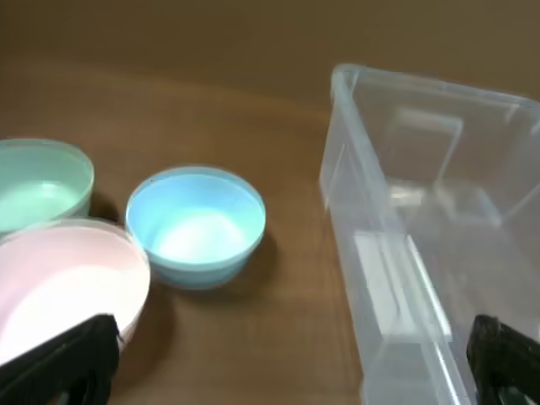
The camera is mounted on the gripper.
When you look at this picture and think about how far things are from the camera, which would you say is nearer, the spot at <468, 95> or the spot at <446, 77>?
Answer:
The spot at <468, 95>
The spot at <257, 294> is how far from the camera?
Answer:
Roughly 0.326 meters
What's the 3D distance the spot at <41, 71> to the spot at <455, 332>?
Answer:
Roughly 0.630 meters
Less than 0.2 meters from the camera: is that where the spot at <455, 332> is?
Answer:
No
From the camera, how far is the spot at <260, 147>?
Answer:
Roughly 0.494 meters
What distance separates the spot at <41, 71> from the camera?
Answer:
Roughly 0.548 meters
More than 0.63 meters between the camera and the spot at <191, 251>?
Answer:
No
